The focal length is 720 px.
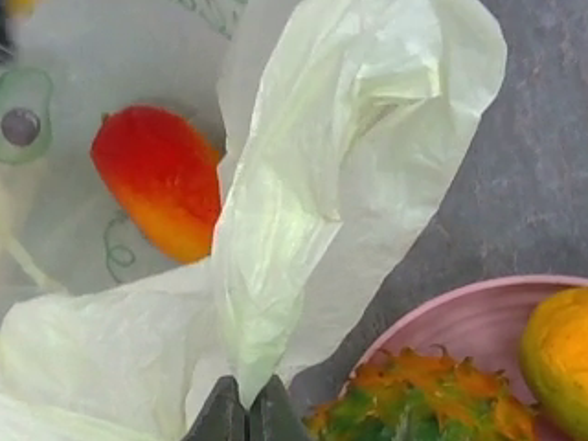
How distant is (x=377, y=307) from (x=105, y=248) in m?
0.167

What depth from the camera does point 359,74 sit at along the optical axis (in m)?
0.154

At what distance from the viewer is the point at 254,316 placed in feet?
0.443

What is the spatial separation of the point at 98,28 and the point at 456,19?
0.275 meters

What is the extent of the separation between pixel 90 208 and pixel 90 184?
1.4 cm

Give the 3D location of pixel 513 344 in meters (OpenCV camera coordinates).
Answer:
(0.097, 0.055, 0.320)

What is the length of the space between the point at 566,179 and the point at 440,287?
0.246 feet

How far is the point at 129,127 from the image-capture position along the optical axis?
37.4 centimetres

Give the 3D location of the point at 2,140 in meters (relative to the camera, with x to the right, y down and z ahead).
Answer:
(-0.171, -0.047, 0.421)

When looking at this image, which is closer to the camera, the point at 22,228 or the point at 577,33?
the point at 577,33

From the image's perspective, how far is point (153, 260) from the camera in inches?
16.22

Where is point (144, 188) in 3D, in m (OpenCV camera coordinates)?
(-0.076, -0.016, 0.365)

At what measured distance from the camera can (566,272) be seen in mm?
330

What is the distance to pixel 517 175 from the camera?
13.31 inches

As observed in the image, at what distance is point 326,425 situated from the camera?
0.276 meters

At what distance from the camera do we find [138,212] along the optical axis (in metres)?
0.371

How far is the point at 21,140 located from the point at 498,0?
0.891 ft

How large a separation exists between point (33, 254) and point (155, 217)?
114mm

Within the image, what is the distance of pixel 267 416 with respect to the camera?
112mm
